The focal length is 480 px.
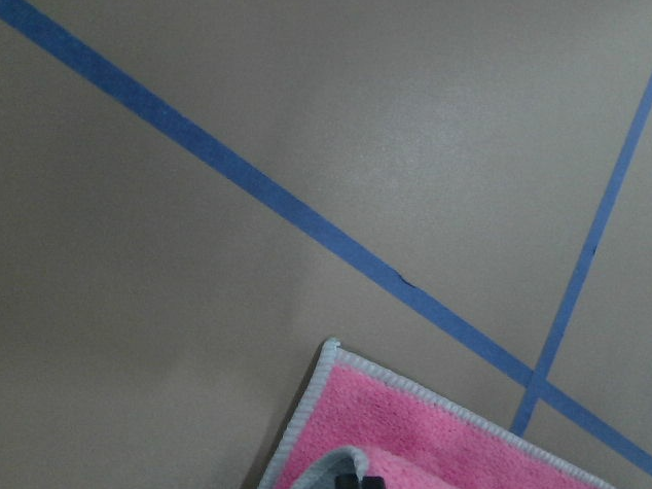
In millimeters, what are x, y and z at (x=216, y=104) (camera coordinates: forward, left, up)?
(188, 43, 55)

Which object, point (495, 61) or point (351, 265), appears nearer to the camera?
point (351, 265)

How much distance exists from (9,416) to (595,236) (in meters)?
0.289

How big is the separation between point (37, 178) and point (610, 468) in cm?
31.8

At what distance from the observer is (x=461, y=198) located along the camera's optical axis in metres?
0.234

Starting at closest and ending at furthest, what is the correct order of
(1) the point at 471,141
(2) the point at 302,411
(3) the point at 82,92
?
(3) the point at 82,92, (2) the point at 302,411, (1) the point at 471,141

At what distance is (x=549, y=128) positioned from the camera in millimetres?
259

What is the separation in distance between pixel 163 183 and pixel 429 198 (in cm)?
12.0

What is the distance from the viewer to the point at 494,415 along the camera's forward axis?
0.236 m

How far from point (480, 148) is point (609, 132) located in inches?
3.83

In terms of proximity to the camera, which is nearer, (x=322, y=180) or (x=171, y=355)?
(x=171, y=355)

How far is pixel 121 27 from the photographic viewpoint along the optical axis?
0.175m

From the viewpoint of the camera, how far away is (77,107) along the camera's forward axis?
169 mm

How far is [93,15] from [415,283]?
16.8 cm

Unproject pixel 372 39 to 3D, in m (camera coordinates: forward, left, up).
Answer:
(0.217, -0.021, 0.093)

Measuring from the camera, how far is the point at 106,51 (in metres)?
0.173

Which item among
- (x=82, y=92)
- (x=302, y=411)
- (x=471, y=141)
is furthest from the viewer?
(x=471, y=141)

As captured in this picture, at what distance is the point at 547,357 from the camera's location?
0.829 ft

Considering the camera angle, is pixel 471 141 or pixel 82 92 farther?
pixel 471 141

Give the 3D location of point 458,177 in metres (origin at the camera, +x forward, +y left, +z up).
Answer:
(0.234, -0.065, 0.033)

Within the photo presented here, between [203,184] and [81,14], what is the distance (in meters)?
0.073

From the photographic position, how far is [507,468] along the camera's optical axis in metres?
0.235

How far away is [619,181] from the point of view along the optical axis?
28.0 centimetres
